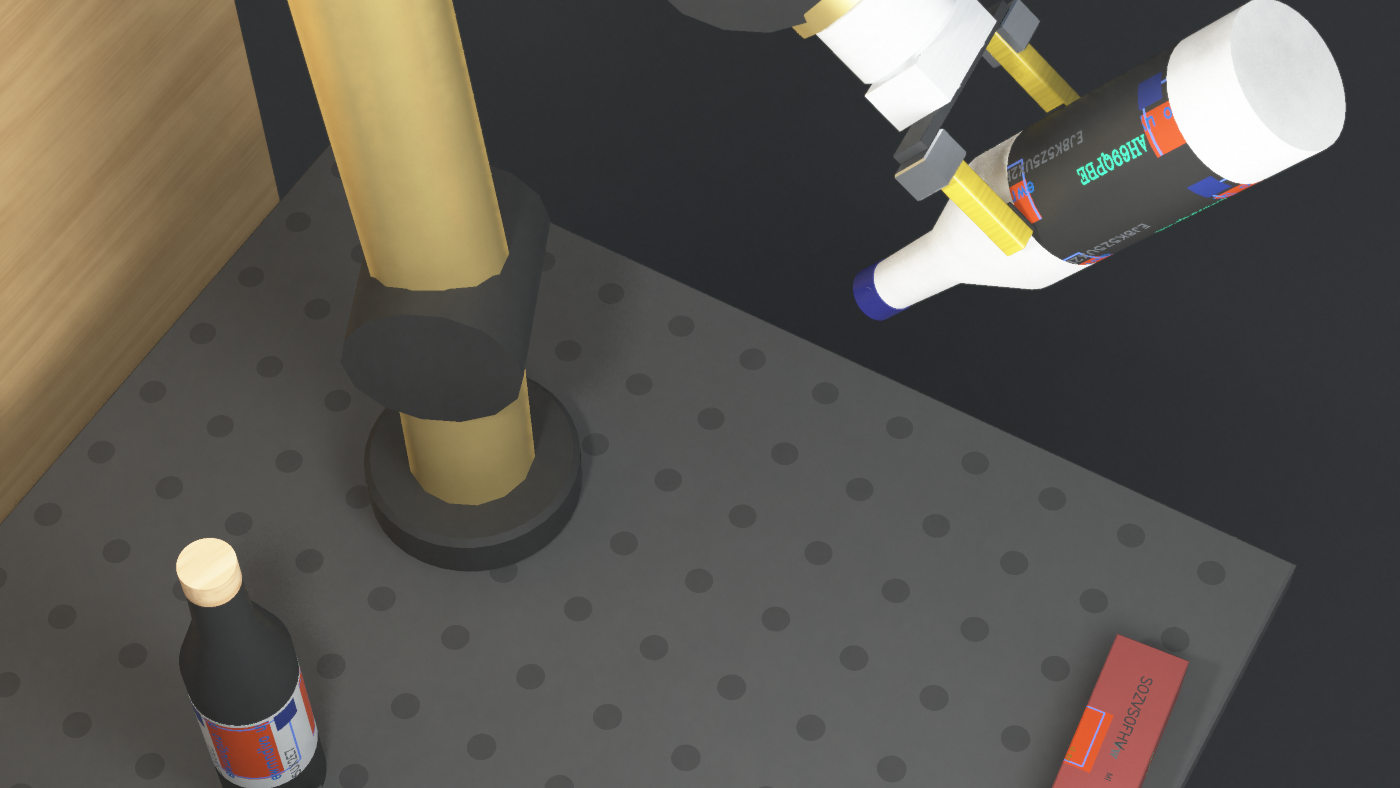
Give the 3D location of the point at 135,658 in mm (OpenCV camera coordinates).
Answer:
(-332, 156, 1498)

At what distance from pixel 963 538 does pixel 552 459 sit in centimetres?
25.3

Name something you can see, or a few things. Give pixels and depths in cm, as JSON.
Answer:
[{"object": "bottle", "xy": [244, 678], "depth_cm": 131.6}]

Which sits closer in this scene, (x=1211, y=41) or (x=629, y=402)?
(x=1211, y=41)

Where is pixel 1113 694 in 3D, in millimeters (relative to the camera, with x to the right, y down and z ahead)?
(234, 170, 1437)

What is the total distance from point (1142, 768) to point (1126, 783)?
0.013 m

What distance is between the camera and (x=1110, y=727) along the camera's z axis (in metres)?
1.425

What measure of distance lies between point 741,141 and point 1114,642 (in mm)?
1343

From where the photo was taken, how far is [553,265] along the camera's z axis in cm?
166.2

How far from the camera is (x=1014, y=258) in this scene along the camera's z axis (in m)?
1.273

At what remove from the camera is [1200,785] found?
2.284 m

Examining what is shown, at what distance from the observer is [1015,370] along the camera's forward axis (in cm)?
254.6

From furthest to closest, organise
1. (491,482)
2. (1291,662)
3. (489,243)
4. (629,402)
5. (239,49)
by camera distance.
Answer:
1. (1291,662)
2. (239,49)
3. (629,402)
4. (491,482)
5. (489,243)

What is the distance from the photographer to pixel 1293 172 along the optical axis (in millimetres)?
2690

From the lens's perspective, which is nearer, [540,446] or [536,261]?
[536,261]

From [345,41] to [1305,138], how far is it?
1.460 feet

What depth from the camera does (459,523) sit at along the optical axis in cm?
150.8

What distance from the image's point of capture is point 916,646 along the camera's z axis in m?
1.498
